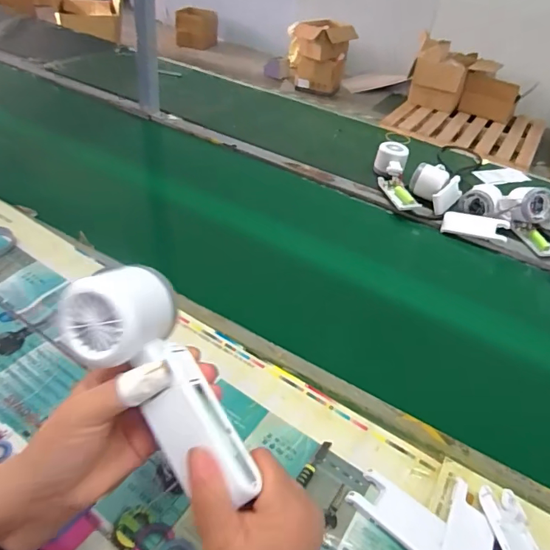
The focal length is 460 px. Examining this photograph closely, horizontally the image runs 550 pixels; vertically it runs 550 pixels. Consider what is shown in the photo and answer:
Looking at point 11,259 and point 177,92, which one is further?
point 177,92

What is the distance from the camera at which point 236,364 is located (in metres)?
0.50

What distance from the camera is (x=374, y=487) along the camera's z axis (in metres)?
0.41

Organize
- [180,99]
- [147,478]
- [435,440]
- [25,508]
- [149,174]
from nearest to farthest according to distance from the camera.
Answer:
[25,508] < [147,478] < [435,440] < [149,174] < [180,99]

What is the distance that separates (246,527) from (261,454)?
43 mm

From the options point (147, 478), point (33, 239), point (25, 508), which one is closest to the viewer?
point (25, 508)

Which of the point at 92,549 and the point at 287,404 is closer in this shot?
the point at 92,549

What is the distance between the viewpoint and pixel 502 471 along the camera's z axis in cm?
44.2

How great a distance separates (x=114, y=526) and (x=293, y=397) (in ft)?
0.65

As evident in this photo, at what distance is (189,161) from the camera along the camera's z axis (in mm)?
898

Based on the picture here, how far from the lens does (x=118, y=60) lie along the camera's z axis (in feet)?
4.17

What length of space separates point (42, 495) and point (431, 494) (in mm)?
315

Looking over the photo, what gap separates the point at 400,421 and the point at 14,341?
0.42 meters

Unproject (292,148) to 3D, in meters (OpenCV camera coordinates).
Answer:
(0.039, -0.278, 0.998)

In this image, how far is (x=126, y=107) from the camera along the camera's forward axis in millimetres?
1036

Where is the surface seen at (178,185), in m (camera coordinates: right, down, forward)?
(-0.178, -0.166, 0.846)

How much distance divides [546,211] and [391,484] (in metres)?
0.58

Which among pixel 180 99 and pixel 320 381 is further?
pixel 180 99

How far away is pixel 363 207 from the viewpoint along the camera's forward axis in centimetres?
82.9

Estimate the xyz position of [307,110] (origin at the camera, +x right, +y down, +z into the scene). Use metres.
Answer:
(0.078, -0.391, 1.080)

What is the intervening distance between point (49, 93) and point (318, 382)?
1.02 metres

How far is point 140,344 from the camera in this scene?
0.29 metres

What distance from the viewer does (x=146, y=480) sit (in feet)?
1.31
